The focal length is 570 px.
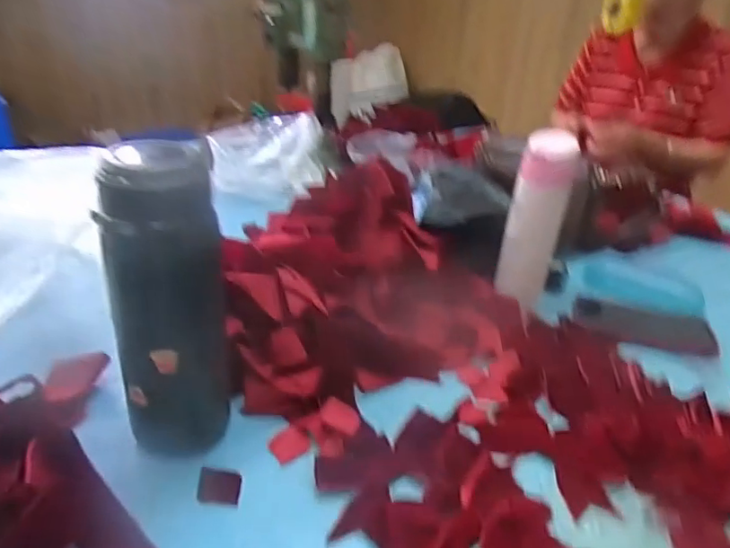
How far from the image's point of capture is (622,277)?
0.775 metres

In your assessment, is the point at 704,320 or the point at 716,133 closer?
the point at 704,320

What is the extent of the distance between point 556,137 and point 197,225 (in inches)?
16.12

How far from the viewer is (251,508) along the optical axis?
17.32 inches

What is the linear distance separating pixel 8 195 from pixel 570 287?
2.579 feet

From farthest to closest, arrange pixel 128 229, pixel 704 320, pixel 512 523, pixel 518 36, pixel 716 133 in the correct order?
pixel 518 36, pixel 716 133, pixel 704 320, pixel 512 523, pixel 128 229

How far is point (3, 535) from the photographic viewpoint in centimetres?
36.8

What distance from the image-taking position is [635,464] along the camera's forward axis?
49.0 centimetres

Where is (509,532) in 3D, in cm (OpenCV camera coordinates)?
(10.8, 19.2, 41.9)

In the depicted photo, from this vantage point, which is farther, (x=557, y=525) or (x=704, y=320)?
(x=704, y=320)

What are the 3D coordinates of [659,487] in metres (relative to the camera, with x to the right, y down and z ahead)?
(0.247, 0.178, 0.469)

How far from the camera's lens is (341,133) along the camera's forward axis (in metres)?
1.144

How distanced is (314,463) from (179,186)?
0.829 feet

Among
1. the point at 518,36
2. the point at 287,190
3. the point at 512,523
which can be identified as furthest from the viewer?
the point at 518,36

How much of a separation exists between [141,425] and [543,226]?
1.555 feet

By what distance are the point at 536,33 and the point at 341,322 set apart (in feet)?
7.048

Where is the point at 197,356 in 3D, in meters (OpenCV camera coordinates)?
(-0.125, 0.062, 0.429)

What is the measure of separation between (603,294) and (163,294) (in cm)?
58.1

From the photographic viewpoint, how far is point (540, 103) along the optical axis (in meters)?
2.428

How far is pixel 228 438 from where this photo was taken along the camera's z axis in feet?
1.622

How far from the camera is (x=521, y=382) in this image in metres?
0.577

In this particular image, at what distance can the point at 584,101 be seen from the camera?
1435mm

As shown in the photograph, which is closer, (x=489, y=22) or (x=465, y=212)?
(x=465, y=212)
